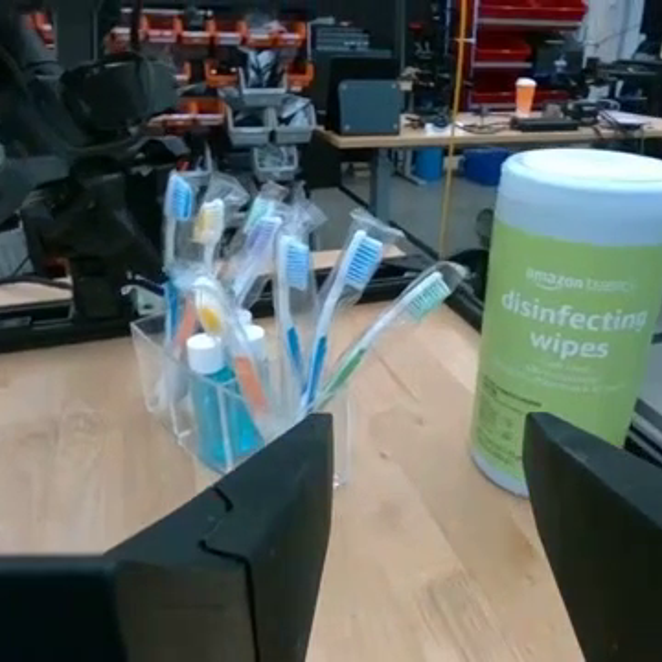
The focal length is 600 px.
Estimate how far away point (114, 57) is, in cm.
37.9
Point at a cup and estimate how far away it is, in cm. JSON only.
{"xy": [525, 85], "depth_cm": 278.8}
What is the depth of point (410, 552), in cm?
35.6
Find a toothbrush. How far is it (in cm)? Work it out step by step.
Position in the image: (427, 293)
Endpoints: (332, 374), (444, 278)
Span in pixels = √((444 − 332)² + (374 − 278)²) = 148 px
Actual span ≈ 8.9 cm
Depth = focal length × actual span / span in pixels = 600 × 8.9 / 148 = 36.1 cm
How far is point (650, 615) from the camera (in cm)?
6.7
